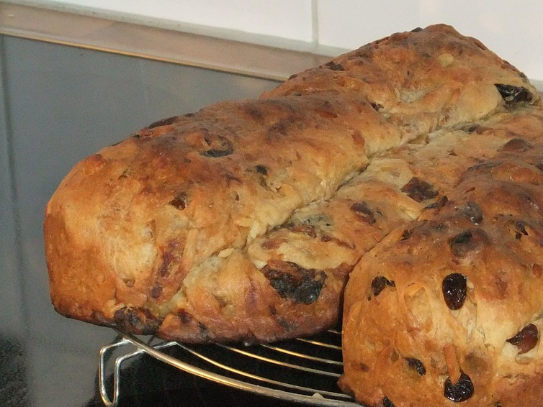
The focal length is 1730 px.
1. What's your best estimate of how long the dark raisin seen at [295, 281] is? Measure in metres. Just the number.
0.023
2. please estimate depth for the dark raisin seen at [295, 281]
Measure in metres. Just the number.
0.637
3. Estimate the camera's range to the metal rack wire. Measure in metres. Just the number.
0.672
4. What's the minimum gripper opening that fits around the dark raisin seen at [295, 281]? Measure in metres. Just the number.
0.013
